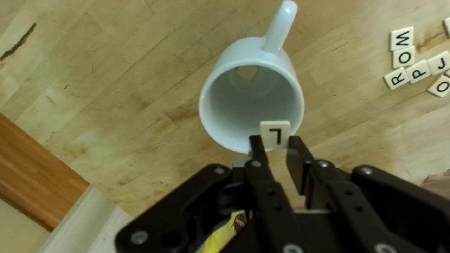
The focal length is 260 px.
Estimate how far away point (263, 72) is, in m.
0.279
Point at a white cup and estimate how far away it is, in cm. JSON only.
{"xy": [251, 101], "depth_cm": 28.6}
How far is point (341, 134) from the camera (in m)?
0.315
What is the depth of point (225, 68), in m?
0.187
